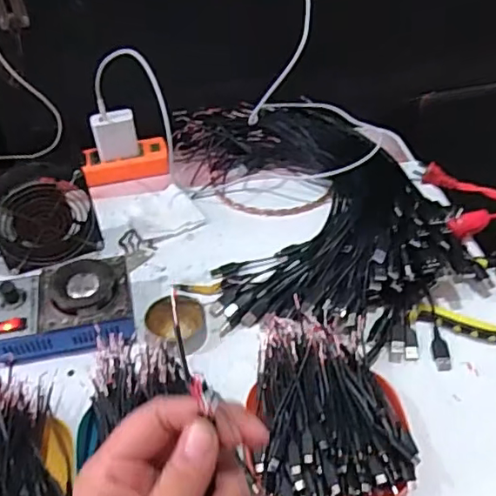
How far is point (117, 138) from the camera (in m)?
0.758
